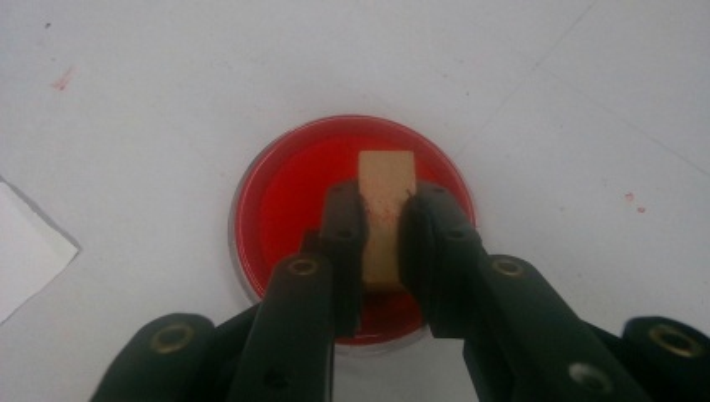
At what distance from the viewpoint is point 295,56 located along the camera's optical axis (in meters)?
0.157

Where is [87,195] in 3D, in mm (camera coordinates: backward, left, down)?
(-128, 94, -2)

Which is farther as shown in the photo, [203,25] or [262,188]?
[203,25]

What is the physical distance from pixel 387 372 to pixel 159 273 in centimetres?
8.0

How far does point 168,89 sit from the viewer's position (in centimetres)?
14.7

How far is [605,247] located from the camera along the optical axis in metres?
0.133

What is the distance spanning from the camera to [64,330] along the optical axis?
0.111 metres

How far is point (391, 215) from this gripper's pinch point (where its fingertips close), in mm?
20

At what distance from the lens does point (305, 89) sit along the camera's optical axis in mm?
151

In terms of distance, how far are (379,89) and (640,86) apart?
0.119 metres

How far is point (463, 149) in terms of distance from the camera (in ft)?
0.475

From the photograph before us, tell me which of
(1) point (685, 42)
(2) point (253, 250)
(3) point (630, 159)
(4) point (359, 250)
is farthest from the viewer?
(1) point (685, 42)

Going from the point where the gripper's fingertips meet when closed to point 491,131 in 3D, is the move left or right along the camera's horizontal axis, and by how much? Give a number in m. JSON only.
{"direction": "right", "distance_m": 0.047}

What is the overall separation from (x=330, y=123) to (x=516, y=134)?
0.257 ft

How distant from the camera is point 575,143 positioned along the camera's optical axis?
14.9 cm

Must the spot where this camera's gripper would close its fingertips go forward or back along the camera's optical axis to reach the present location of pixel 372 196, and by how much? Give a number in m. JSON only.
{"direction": "back", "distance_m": 0.019}

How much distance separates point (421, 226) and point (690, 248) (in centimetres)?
12.2

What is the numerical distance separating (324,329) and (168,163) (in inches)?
4.22

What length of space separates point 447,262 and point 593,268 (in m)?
0.089

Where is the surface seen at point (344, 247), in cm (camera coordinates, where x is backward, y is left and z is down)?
(-7.4, 0.2, 0.9)

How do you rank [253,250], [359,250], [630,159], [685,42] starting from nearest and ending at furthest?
[359,250] → [253,250] → [630,159] → [685,42]

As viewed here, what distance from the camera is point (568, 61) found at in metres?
0.166

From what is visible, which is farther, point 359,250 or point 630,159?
point 630,159

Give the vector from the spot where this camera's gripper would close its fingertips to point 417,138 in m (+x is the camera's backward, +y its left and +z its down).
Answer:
(-0.014, -0.013, -0.028)

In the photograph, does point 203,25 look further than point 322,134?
Yes

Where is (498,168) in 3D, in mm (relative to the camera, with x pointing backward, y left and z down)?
(-143, -56, -13)

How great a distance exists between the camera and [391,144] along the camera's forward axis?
0.414 feet
